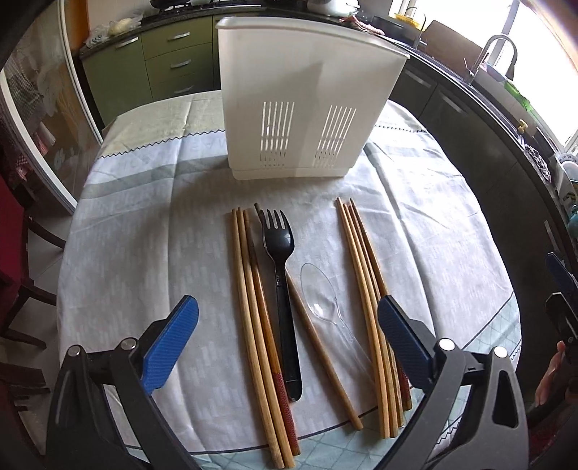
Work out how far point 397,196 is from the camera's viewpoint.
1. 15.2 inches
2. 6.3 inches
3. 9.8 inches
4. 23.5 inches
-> 3. 9.8 inches
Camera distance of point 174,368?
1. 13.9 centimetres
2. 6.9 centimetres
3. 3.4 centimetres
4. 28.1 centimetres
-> 1. 13.9 centimetres
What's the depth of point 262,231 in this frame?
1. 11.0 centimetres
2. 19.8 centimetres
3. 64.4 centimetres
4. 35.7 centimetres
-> 2. 19.8 centimetres
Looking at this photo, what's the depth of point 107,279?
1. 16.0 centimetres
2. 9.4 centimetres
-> 1. 16.0 centimetres
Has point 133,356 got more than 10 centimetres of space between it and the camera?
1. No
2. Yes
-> 1. No
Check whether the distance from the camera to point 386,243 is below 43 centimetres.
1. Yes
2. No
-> 1. Yes
